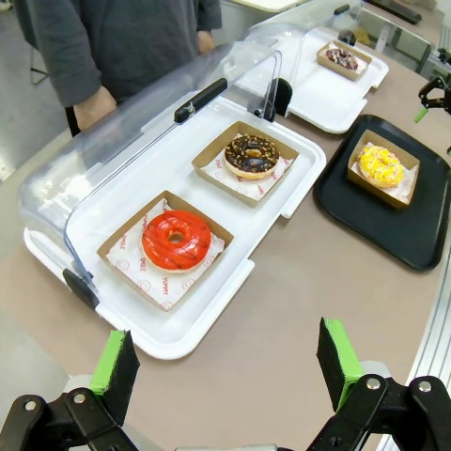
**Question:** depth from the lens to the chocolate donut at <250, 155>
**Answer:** around 56.3 cm

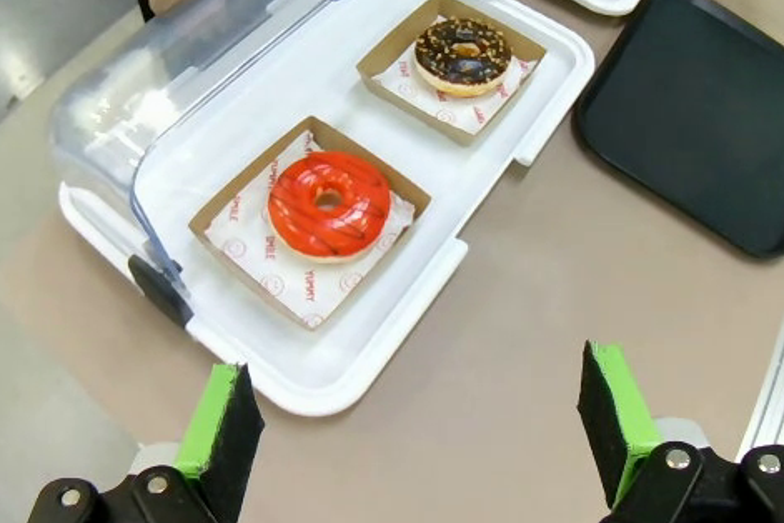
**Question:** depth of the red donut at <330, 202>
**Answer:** around 46.6 cm

